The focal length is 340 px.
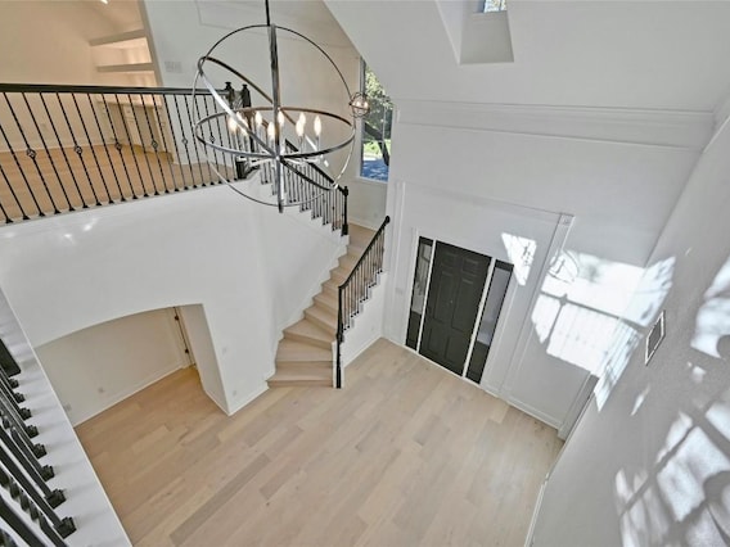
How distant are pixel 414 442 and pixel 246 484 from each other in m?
2.15

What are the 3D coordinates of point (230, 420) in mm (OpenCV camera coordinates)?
(-1937, 2115, 4800)

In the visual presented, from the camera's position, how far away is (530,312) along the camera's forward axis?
4443 millimetres

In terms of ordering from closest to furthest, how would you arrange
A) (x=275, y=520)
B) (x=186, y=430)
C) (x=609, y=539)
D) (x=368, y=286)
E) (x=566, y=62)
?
1. (x=609, y=539)
2. (x=566, y=62)
3. (x=275, y=520)
4. (x=186, y=430)
5. (x=368, y=286)

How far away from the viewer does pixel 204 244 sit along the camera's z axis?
3939 mm

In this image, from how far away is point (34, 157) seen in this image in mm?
2503

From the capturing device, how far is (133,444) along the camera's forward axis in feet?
14.6

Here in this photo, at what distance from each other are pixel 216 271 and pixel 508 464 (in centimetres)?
438

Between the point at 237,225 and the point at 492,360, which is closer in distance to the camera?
the point at 237,225

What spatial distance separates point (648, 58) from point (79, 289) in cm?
524

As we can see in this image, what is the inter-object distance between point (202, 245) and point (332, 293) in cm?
255

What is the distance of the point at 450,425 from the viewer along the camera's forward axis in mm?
4719

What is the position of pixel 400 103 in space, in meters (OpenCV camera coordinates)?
(0.47, -2.29, 4.53)

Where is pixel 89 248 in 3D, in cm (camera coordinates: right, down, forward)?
(-258, -23, 310)

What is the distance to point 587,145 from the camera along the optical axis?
3.47m

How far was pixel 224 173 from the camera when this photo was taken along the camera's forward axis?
443 cm

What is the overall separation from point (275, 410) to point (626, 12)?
18.5 feet

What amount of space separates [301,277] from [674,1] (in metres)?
5.13

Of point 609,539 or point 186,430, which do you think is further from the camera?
point 186,430

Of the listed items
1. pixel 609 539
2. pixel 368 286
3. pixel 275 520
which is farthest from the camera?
pixel 368 286

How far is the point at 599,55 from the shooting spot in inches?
109

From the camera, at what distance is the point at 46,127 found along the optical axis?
5514mm

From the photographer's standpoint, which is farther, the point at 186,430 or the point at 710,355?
the point at 186,430
